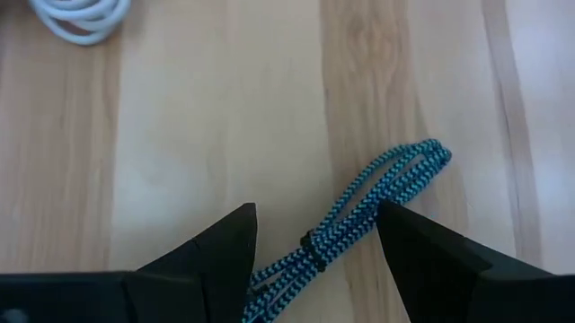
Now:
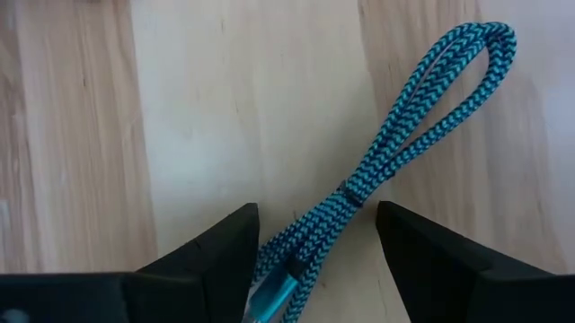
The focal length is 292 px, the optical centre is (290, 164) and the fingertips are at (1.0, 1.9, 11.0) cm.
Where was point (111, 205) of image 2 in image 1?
[65, 240]
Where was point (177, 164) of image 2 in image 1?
[140, 206]
